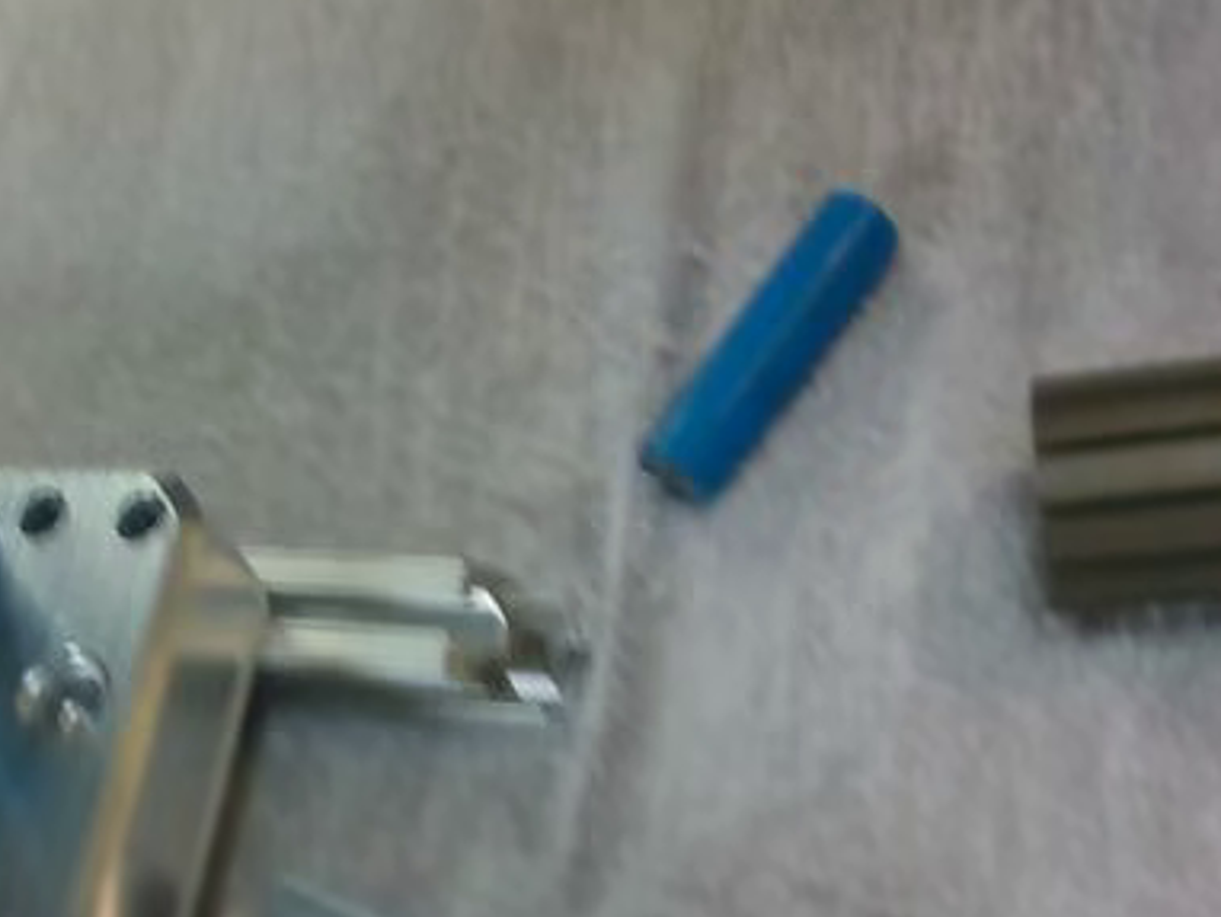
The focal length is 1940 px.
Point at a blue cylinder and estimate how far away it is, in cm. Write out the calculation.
Position in the image: (829, 273)
Edge pixels: (668, 484), (878, 205)
Apparent size = √((878 − 668)² + (484 − 205)²) = 349 px
True size ≈ 6.8 cm
Depth = focal length × true size / apparent size = 1940 × 6.8 / 349 = 37.8 cm
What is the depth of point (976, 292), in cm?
38.2
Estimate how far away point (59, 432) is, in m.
0.459
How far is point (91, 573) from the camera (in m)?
0.362
